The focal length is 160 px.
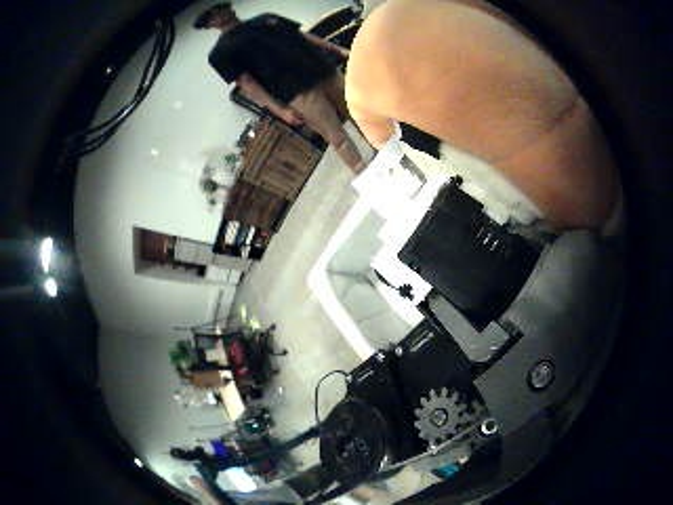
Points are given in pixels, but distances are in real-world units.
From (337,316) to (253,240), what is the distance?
94.79 inches

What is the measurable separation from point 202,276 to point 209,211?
1435 mm

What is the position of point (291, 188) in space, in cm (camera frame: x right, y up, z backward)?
(-59.5, 83.1, -209.0)

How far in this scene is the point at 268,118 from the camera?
1427 millimetres

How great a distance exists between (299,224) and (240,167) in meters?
1.10

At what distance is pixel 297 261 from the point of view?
1.90 metres

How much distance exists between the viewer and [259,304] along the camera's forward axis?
7.680 feet

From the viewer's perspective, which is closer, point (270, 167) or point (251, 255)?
point (270, 167)

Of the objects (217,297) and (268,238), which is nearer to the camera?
(268,238)

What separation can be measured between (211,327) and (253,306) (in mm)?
1617

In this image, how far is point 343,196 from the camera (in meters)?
1.60

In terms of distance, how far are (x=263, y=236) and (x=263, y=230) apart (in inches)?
7.96

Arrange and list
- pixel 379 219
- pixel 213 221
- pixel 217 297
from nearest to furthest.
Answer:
pixel 379 219 < pixel 213 221 < pixel 217 297

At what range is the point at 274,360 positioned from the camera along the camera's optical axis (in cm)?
185.2

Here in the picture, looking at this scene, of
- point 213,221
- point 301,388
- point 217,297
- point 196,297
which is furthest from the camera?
point 217,297

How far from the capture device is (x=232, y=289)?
2932 millimetres

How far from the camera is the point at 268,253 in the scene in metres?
2.45

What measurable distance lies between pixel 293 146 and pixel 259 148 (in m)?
0.42

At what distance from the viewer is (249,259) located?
266.0 centimetres

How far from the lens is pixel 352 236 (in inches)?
11.07

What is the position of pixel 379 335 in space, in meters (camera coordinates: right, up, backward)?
(0.074, -0.142, -0.237)

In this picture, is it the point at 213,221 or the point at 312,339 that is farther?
the point at 213,221

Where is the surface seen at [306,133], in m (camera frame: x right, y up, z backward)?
(-0.372, 1.508, -1.801)
